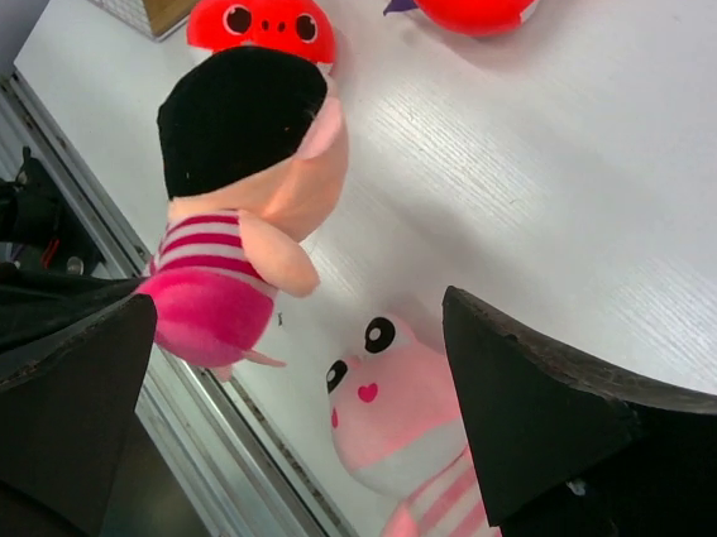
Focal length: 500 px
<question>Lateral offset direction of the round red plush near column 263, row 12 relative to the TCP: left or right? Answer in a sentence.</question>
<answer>Compared with the jaws, the round red plush near column 263, row 12 is off to the left.</answer>
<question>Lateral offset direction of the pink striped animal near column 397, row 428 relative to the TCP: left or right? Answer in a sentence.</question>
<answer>Compared with the jaws, the pink striped animal near column 397, row 428 is off to the right.</answer>
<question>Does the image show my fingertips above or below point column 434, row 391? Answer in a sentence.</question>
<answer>The fingertips appear above point column 434, row 391 in the image.</answer>
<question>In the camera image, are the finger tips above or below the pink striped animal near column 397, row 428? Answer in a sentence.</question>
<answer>The finger tips appear above the pink striped animal near column 397, row 428 in the camera image.</answer>
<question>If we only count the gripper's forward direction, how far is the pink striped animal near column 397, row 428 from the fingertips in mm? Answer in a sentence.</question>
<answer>Counting only the direction the gripper points, the pink striped animal near column 397, row 428 is ahead of the jaw tips by 33 millimetres.</answer>
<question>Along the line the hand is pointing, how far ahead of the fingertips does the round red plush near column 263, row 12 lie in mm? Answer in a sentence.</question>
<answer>Measured along the approach axis, the fingertips are short of the round red plush near column 263, row 12 by 315 millimetres.</answer>
